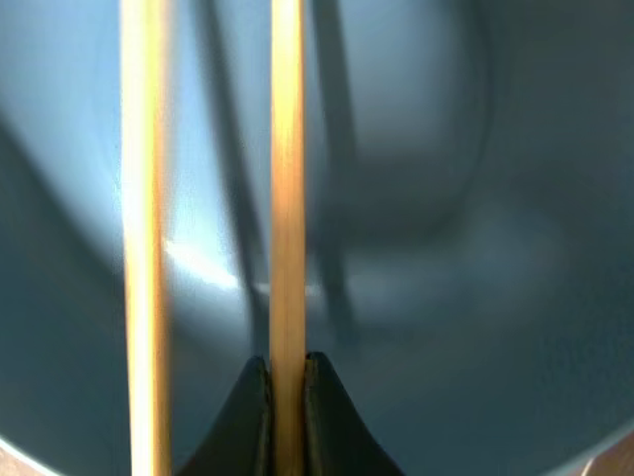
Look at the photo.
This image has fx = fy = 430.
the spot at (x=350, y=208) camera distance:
0.13 metres
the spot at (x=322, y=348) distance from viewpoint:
0.13 metres
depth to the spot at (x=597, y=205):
0.11 metres
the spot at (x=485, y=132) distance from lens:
0.13 metres
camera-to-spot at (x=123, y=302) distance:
0.13 metres
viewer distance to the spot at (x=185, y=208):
0.13 metres
